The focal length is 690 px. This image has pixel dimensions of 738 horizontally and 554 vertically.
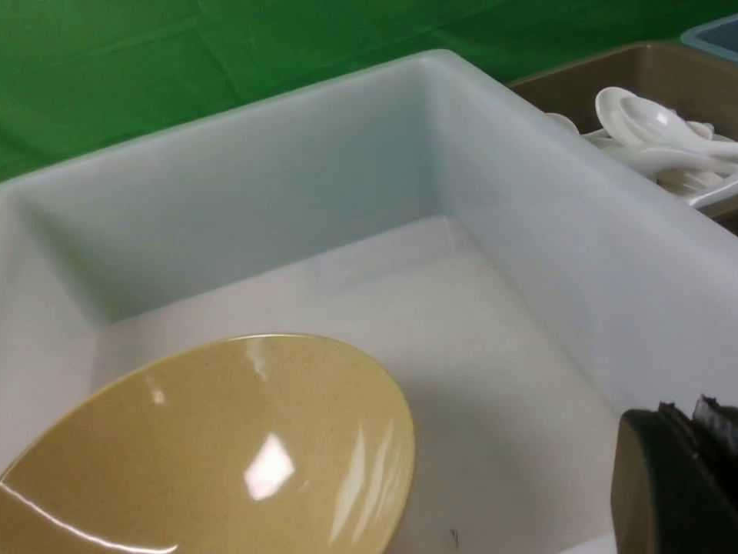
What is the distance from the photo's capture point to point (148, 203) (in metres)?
0.588

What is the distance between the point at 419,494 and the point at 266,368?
0.116m

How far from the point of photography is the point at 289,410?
1.338 feet

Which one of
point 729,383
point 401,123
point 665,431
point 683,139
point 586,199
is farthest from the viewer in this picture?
point 401,123

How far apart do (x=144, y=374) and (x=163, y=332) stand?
0.194 meters

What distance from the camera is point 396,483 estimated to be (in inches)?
11.98

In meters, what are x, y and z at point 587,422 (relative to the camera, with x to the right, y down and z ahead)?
(0.131, 0.088, 0.409)

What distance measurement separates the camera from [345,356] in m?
0.389

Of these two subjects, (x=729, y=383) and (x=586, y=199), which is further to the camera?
(x=586, y=199)

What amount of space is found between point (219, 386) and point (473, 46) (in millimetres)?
405

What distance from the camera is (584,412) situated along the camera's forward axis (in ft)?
1.367

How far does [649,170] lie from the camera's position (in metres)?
0.493

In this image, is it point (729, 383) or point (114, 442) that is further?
point (114, 442)

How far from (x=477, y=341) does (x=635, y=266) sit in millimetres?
171

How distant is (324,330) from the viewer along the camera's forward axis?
0.556 metres

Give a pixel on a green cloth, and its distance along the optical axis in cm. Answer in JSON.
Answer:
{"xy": [75, 77], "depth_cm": 58.5}

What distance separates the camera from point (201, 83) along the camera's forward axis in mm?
609

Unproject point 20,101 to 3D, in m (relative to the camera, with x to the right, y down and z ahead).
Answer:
(-0.280, -0.142, 0.585)
